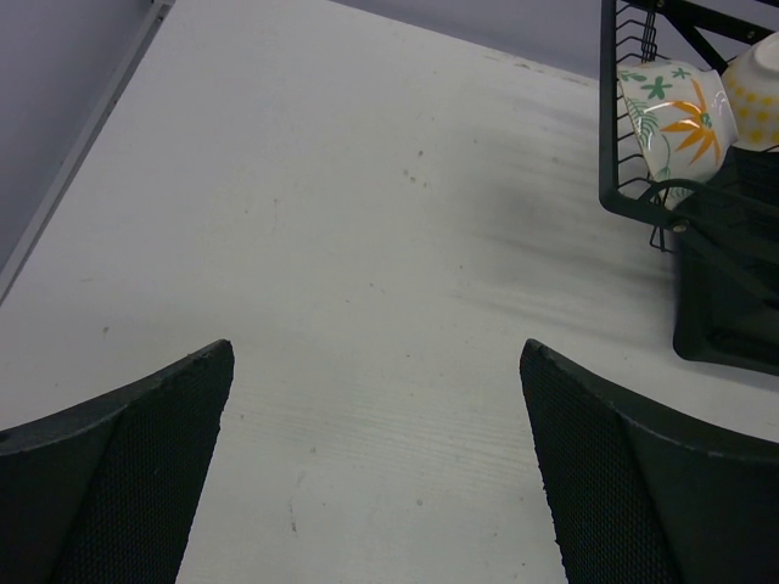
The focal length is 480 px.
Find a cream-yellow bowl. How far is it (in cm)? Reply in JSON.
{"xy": [757, 91], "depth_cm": 39.4}
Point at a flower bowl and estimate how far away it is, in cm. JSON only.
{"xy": [670, 122], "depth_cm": 30.9}
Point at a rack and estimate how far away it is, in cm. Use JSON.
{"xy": [605, 146], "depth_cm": 33.9}
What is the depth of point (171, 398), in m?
0.114
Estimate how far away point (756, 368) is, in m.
0.452
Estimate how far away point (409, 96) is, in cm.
53.4
